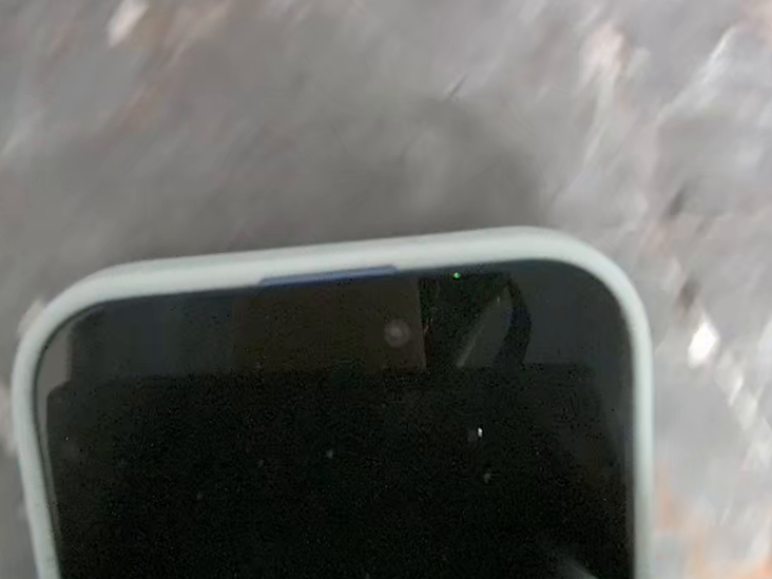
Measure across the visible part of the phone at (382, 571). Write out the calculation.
Actual span ≈ 7.3 cm
Edges: (38, 573), (646, 570)
Apparent span = √((646 − 38)² + (573 − 570)²) = 608 px
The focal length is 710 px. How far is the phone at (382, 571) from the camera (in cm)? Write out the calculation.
Distance from the camera = focal length × actual span / apparent span = 710 × 7.3 / 608 = 8.5 cm
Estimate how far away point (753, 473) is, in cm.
11.4
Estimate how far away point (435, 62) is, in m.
0.095
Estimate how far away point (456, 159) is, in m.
0.097
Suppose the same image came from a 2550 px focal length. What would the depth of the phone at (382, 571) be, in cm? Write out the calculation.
Distance from the camera = focal length × actual span / apparent span = 2550 × 7.3 / 608 = 30.6 cm
